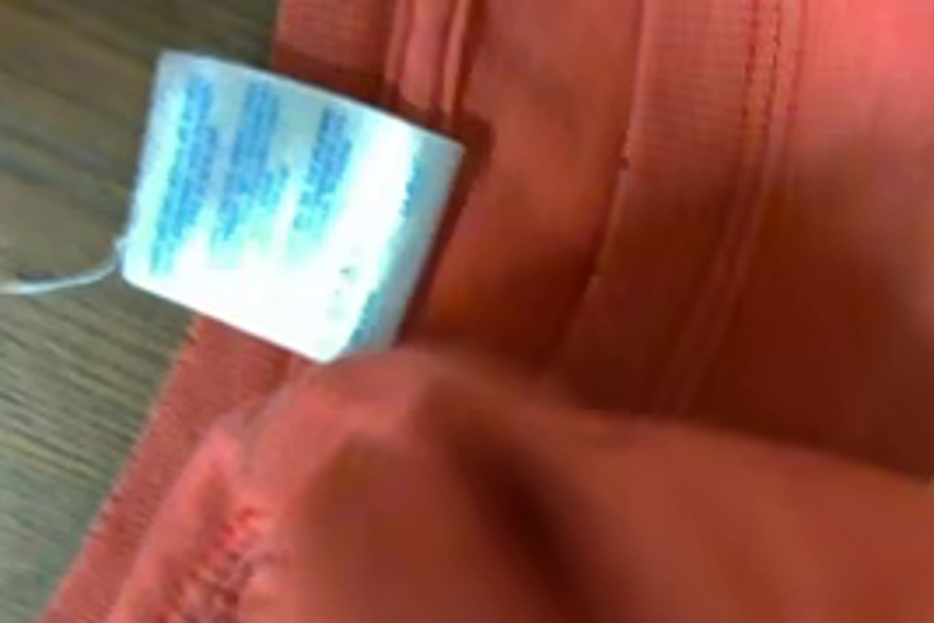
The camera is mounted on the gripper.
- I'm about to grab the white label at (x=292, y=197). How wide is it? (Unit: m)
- 0.037m
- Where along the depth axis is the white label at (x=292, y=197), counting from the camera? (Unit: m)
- 0.143m
